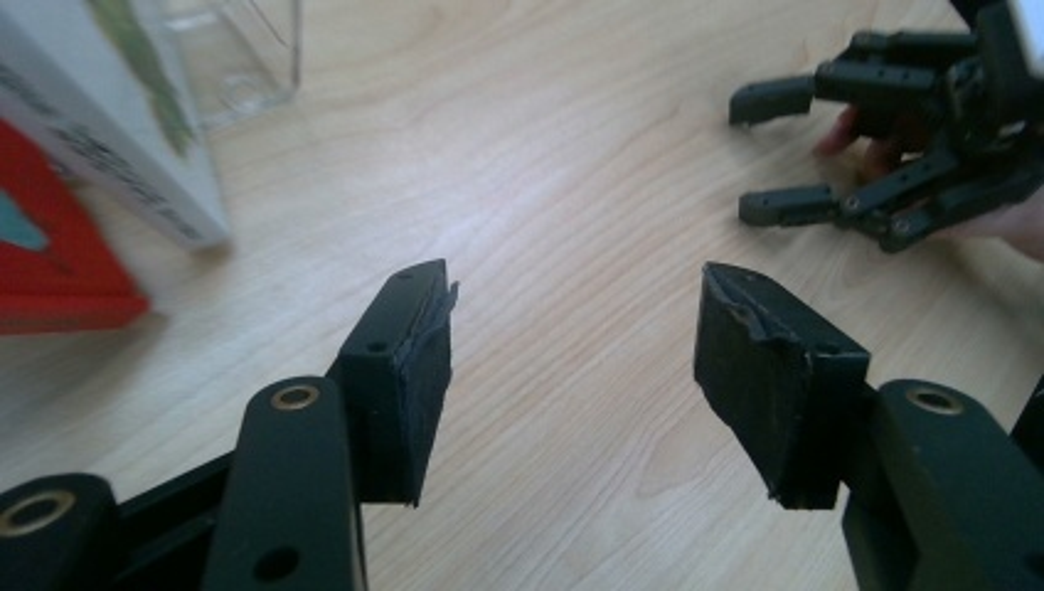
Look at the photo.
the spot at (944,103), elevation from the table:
7.3 cm
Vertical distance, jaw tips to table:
10.0 cm
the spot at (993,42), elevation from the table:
9.8 cm
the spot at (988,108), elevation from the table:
8.8 cm
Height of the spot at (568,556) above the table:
0.0 cm
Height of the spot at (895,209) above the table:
5.0 cm
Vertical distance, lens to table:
19.6 cm
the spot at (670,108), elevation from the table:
0.0 cm
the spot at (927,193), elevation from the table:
5.9 cm
